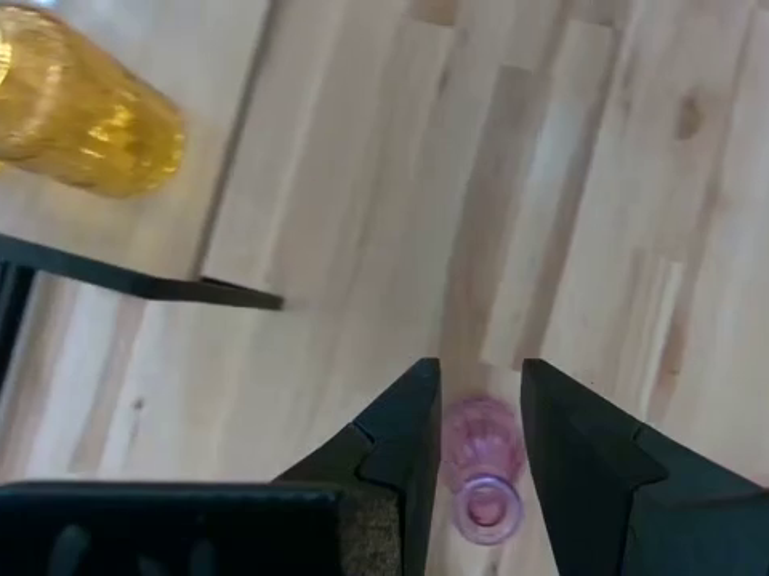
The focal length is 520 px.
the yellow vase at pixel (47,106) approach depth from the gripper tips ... 102 mm
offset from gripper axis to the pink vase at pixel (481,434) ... Right: 18 mm, down: 167 mm
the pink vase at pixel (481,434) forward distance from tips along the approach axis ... 219 mm
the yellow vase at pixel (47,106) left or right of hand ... Left
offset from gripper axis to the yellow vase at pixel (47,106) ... Left: 154 mm, up: 55 mm
